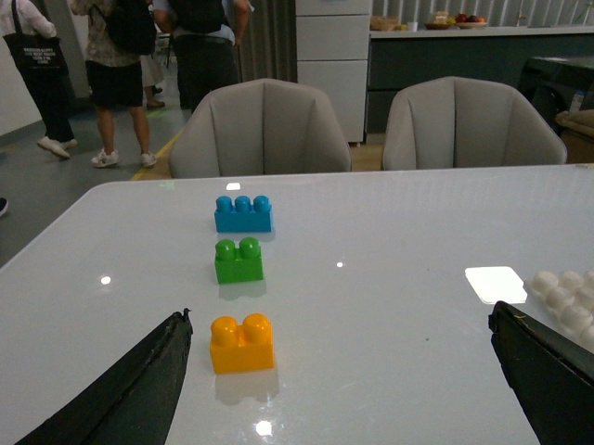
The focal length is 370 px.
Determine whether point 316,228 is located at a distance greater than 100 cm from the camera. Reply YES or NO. NO
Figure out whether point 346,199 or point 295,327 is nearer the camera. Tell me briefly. point 295,327
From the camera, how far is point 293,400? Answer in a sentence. Its depth is about 36.2 cm.
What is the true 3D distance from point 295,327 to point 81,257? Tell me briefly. Best guess: 38.9 cm.
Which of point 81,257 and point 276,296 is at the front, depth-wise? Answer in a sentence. Point 276,296 is closer.
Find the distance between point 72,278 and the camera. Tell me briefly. Maybe 55.1 cm.
